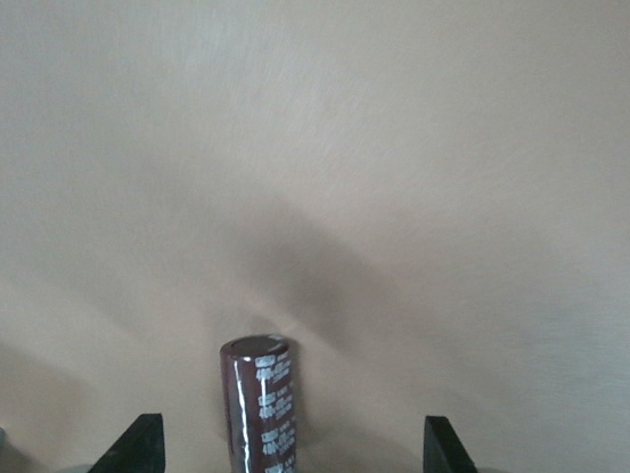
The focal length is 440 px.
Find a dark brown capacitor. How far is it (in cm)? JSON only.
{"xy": [259, 410], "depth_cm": 18.2}
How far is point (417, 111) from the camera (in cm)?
17.9
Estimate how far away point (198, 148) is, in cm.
19.2
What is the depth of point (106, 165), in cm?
19.8
